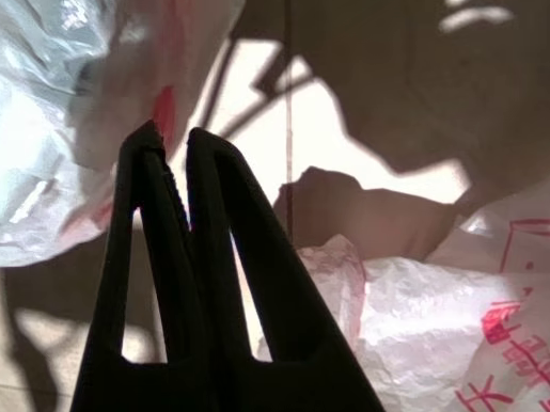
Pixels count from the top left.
Who's closer to the camera, the spot at [52, 291] or the spot at [27, 160]?
Answer:
the spot at [27, 160]
Estimate the true distance between the spot at [52, 291] and the spot at [225, 191].
Answer:
roughly 0.413 meters
Quick check: how far is the spot at [442, 149] from the spot at [98, 153]?
Answer:
roughly 0.296 meters
Along the optical axis, what's the offset from the spot at [225, 191] to the spot at [442, 149]?
Answer:
roughly 0.306 meters
